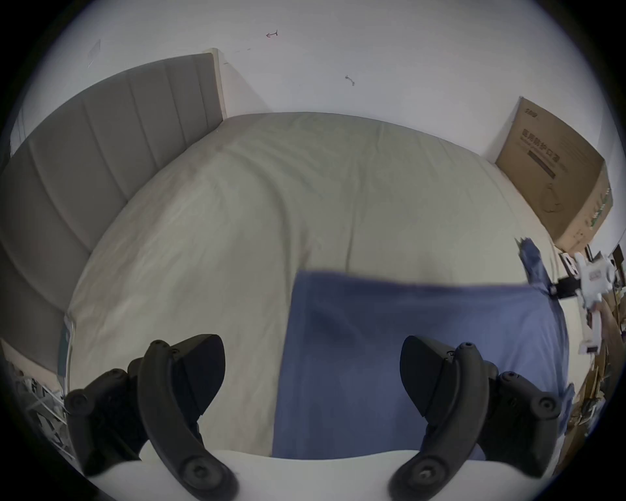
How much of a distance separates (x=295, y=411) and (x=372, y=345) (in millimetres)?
99

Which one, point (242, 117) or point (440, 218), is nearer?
point (440, 218)

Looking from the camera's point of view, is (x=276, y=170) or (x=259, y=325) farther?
(x=276, y=170)

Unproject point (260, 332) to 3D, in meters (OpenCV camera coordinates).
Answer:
(-0.054, 0.082, 0.172)

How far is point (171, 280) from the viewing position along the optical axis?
0.653 feet

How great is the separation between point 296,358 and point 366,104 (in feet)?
3.02

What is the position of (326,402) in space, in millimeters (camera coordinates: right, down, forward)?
(12, 139, 133)

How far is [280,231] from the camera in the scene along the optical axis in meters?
0.25

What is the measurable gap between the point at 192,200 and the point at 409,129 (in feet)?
2.79

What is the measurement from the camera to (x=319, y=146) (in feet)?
1.38

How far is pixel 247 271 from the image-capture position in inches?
8.33

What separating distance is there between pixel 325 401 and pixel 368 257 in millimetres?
171

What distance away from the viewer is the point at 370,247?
0.782 ft

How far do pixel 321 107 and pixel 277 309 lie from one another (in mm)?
855

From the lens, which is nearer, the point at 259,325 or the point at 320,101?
the point at 259,325

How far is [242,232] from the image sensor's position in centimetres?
24.7

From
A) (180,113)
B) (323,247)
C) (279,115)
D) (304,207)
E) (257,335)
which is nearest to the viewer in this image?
(257,335)

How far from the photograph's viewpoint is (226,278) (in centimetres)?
20.5

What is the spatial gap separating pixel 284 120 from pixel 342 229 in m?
0.58

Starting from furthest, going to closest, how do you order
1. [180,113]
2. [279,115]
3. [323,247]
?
[279,115]
[180,113]
[323,247]

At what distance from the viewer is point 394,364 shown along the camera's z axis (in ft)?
0.50

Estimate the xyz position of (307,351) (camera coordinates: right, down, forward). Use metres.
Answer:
(-0.006, 0.097, 0.162)

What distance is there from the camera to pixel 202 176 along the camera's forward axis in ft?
1.11
